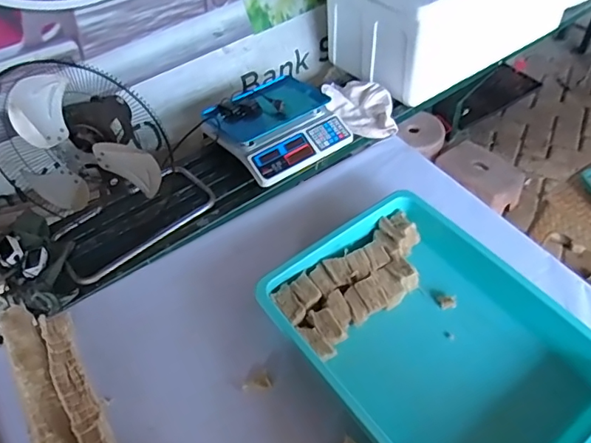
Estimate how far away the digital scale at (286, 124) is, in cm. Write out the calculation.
Opposite edges: (229, 152), (329, 97)
Actual size: about 33.1 cm
Apparent size = sqrt((329 - 229)^2 + (152 - 97)^2) = 114 px
Focal length: about 500 px
Depth = focal length * actual size / apparent size = 500 * 33.1 / 114 = 145.2 cm
